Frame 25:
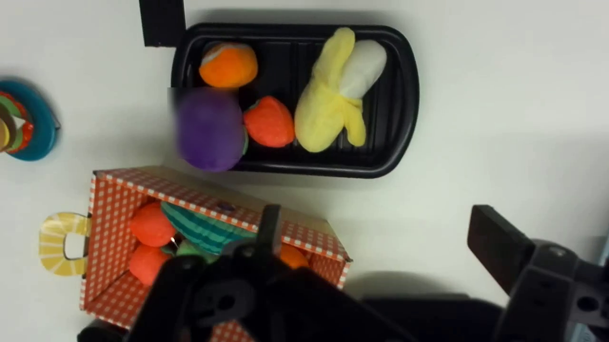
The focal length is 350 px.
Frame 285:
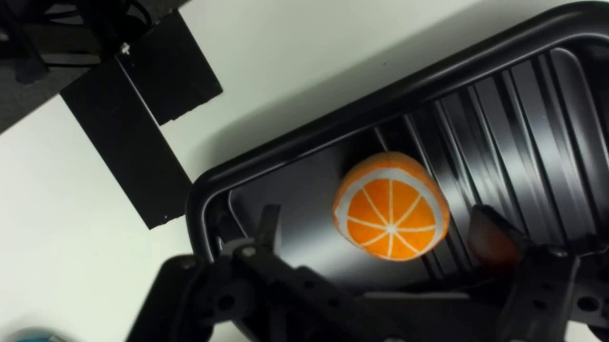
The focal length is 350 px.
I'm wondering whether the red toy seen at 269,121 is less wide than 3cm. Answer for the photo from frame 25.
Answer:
no
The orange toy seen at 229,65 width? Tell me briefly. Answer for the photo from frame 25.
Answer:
I'd say 5.6cm.
